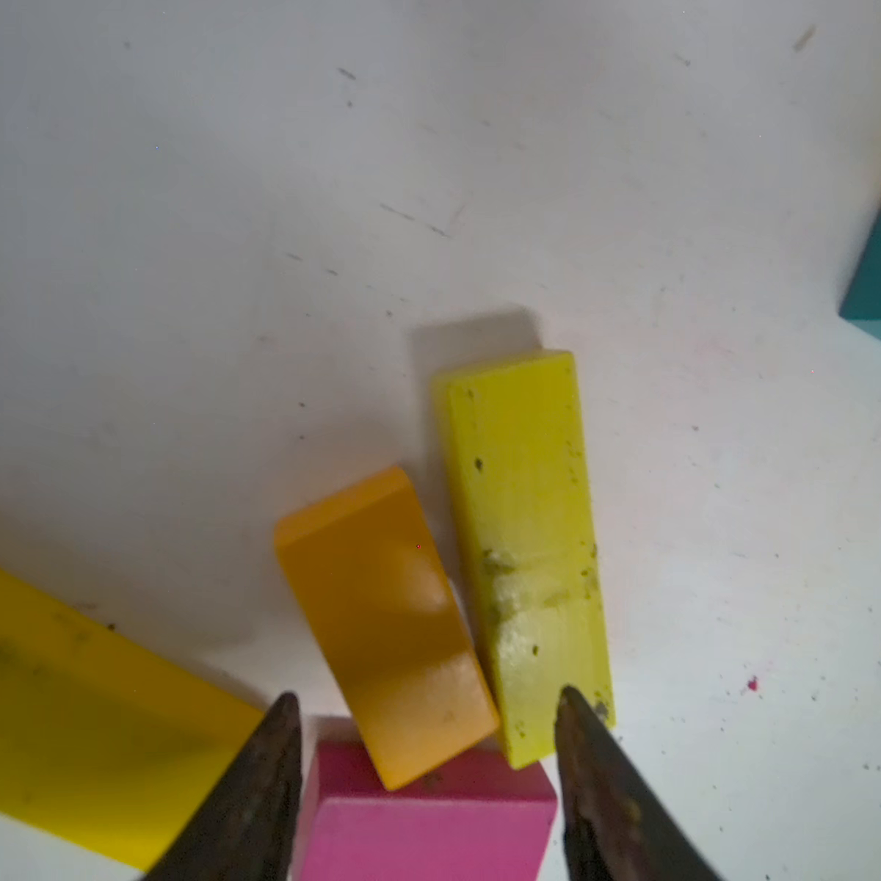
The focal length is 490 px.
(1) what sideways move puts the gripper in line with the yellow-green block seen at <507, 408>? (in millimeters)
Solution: right 17 millimeters
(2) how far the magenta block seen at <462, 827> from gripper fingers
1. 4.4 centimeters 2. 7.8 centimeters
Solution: 1
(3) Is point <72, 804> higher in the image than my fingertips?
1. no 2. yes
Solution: 1
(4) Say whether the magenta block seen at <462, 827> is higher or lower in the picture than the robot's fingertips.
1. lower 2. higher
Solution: 1
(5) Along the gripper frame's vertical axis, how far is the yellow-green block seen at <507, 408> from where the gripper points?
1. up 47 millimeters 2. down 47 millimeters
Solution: 1
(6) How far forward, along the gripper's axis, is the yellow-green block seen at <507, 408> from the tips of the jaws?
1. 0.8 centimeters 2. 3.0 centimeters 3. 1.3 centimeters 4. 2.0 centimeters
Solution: 2
